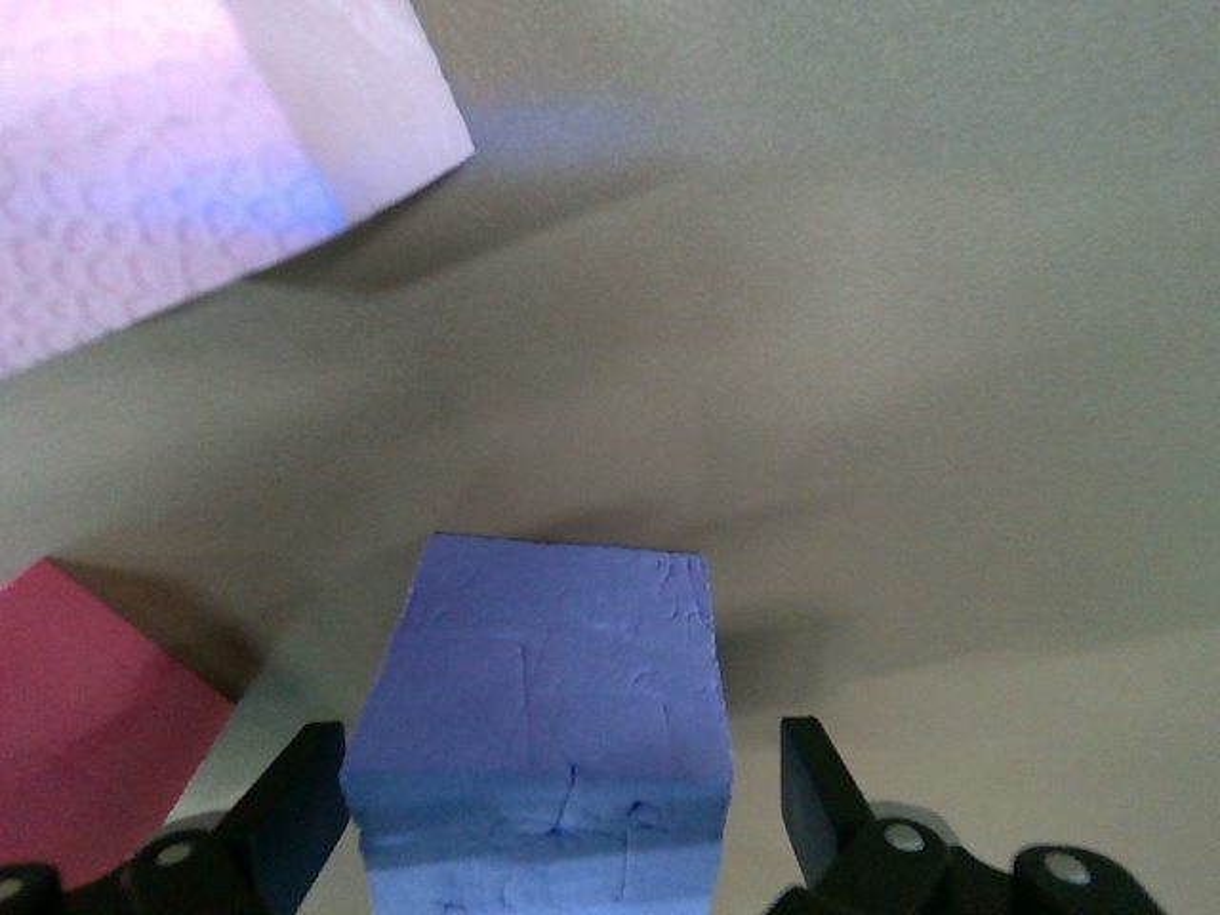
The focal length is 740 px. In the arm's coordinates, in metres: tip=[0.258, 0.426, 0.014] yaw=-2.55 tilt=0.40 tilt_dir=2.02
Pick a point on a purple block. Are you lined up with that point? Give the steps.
Purple block: at (538, 717)
Where the gripper would land: (573, 663)
Error right in the picture ≈ 0.001 m
Error up in the picture ≈ 0.040 m, after correcting for the viewing angle (in raw pixels, the point is below the landing spot)
Picture right, in the arm's axes = (cos(yaw), sin(yaw)) = (cos(-2.55), sin(-2.55)) = (-0.830, -0.558)
Picture up, in the arm's axes = (-sin(yaw), cos(yaw)) = (0.558, -0.830)
Move = error right · picture right + error up · picture up = 0.001 · (-0.830, -0.558) + 0.040 · (0.558, -0.830) = (0.021, -0.034) m
Target = tip + move = (0.258, 0.426) + (0.021, -0.034) = (0.279, 0.392) m
Distance to move = √(0.021² + (-0.034)²) = 0.040 m
Lined up (within 0.02 m)? 0.040 ≥ 0.02, so no
